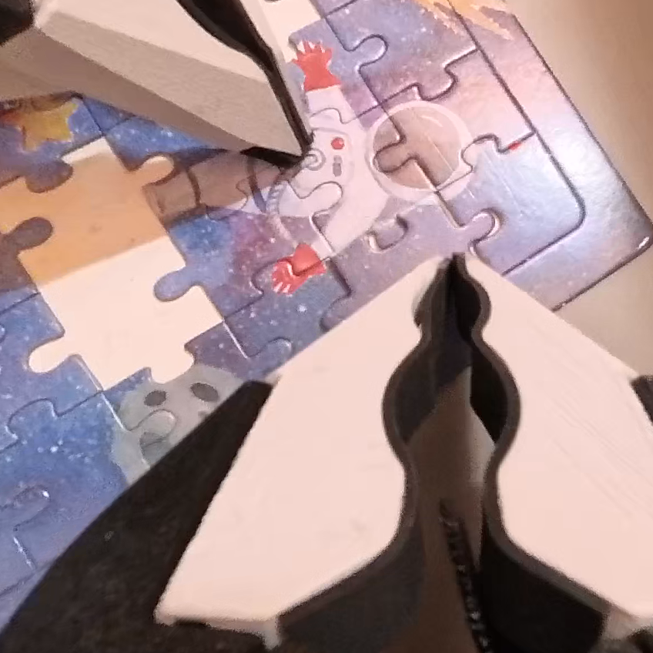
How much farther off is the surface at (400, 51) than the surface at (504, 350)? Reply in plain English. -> It's 6.6 cm deeper.
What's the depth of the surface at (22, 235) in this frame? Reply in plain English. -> 16.6 cm from the camera.
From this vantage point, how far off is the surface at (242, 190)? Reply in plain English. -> Depth: 16.3 cm.
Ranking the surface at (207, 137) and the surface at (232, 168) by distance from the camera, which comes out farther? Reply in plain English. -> The more distant is the surface at (232, 168).
